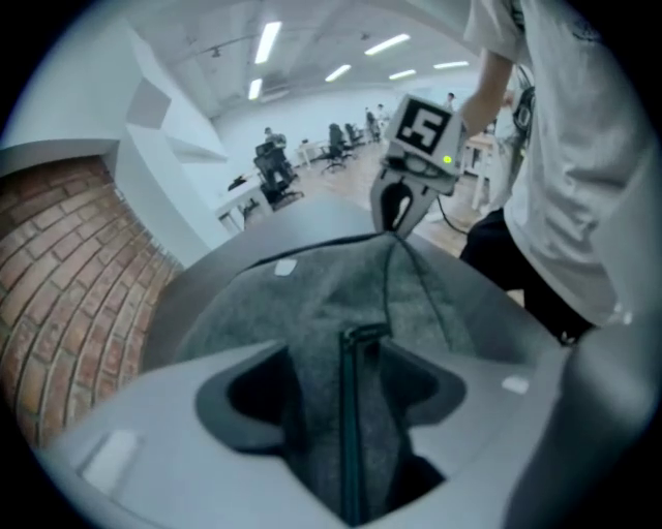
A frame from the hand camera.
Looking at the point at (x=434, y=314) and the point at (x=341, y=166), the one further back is the point at (x=341, y=166).
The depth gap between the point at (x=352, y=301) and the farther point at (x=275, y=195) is 250.2 cm.
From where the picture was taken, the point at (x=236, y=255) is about 43.0 cm away.
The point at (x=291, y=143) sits 377.9 cm from the camera.
